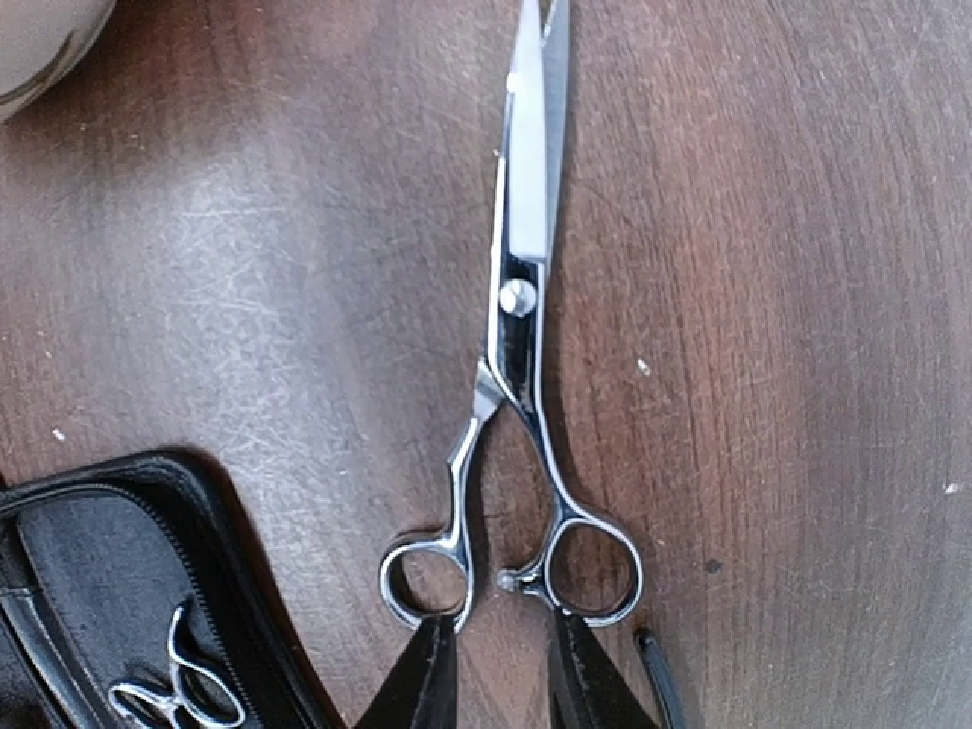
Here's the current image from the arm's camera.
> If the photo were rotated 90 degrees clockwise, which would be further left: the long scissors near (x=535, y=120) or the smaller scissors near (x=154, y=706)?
The smaller scissors
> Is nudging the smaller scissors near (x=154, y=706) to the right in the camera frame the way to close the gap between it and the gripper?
Yes
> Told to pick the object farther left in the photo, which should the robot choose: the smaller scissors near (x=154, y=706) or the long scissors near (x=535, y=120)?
The smaller scissors
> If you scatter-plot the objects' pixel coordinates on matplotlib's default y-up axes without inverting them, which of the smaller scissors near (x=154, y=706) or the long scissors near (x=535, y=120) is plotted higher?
The smaller scissors
